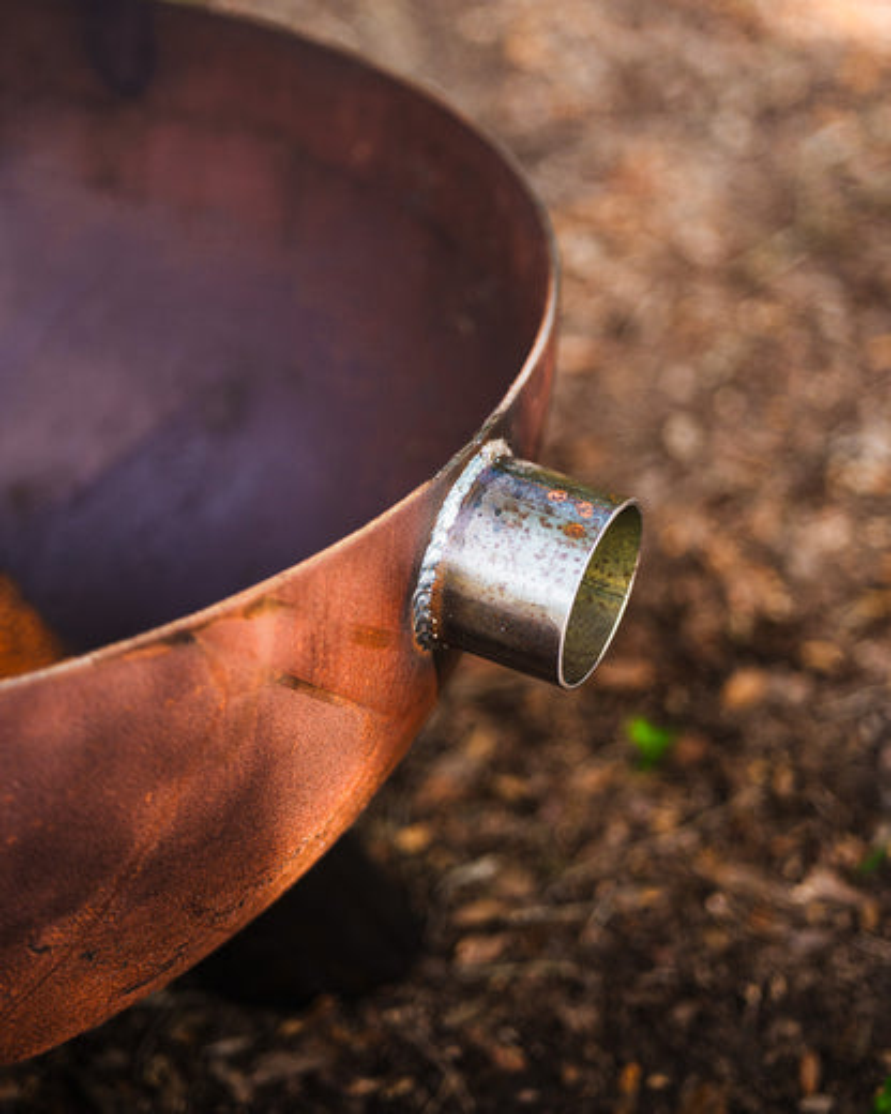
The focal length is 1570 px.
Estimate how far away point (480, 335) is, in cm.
51.9
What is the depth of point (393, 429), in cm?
56.6
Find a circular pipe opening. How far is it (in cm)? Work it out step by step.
Location: (600, 596)
Edges: (568, 686), (635, 504)
Size in the image = √((635 - 568)² + (686 - 504)²) = 194 px
Physical size ≈ 5.3 cm
Distance = focal length · physical size / size in the image = 1570 · 5.3 / 194 = 42.9 cm
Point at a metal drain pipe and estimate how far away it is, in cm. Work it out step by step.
Location: (527, 568)
Edges: (442, 506), (613, 633)
Size in the image = √((613 - 442)² + (633 - 506)²) = 213 px
Physical size ≈ 5.3 cm
Distance = focal length · physical size / size in the image = 1570 · 5.3 / 213 = 39.1 cm
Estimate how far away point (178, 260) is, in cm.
61.6
